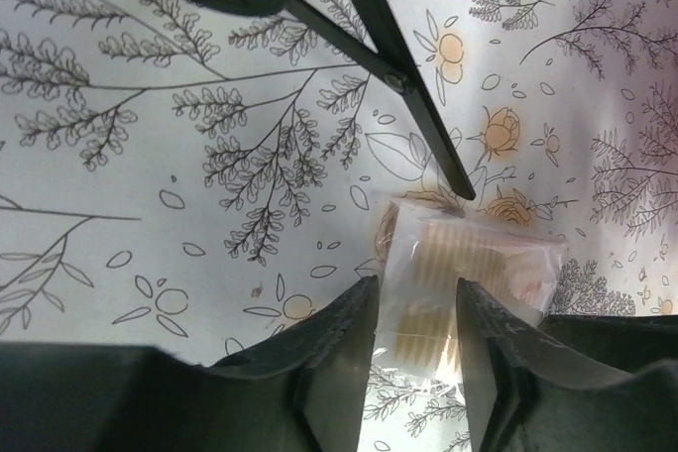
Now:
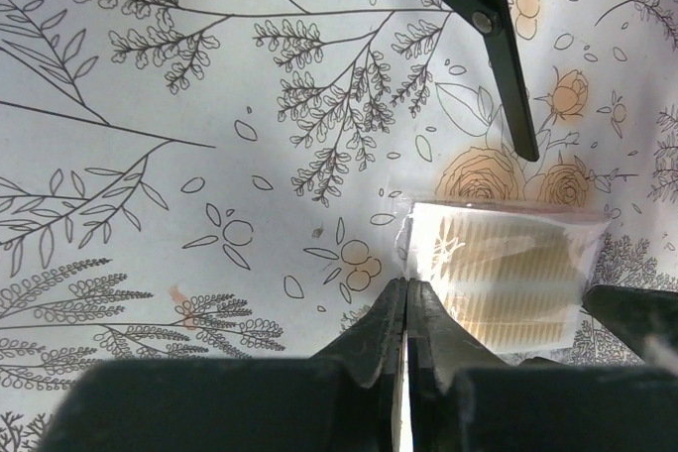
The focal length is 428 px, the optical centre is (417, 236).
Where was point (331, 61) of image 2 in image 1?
[256, 124]
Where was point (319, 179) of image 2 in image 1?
[254, 239]
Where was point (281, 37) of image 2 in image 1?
[201, 105]
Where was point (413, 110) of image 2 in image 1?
[345, 162]
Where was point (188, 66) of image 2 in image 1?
[105, 142]
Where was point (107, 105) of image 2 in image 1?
[18, 189]
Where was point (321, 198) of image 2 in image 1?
[257, 258]
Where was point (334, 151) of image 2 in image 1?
[267, 210]
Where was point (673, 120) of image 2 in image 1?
[606, 145]
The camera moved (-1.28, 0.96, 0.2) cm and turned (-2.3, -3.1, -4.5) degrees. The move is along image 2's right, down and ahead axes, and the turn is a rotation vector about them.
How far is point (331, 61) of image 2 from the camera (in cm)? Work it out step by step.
In image 1: (256, 124)
Lens distortion: small
With the camera's turn undone = (256, 124) rotated by (2.3, 3.1, 4.5) degrees = (290, 96)
Disparity in x = 290 - 331 = -41 px
Pixels from centre = 290 - 417 = -127 px
Depth = (focal length · move right - pixels from centre · move ahead) / disparity = (428 · (-1.28) - (-127) · 0.2) / (-41) = (-547.84 - (-25.4)) / (-41) = -522.44 / (-41) = 12.7 cm
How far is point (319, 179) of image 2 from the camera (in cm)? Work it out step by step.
In image 1: (254, 239)
Lens distortion: small
With the camera's turn undone = (254, 239) rotated by (2.3, 3.1, 4.5) degrees = (281, 210)
Disparity in x = 281 - 319 = -38 px
Pixels from centre = 281 - 417 = -136 px
Depth = (focal length · move right - pixels from centre · move ahead) / disparity = (428 · (-1.28) - (-136) · 0.2) / (-38) = (-547.84 - (-27.2)) / (-38) = -520.64 / (-38) = 13.7 cm
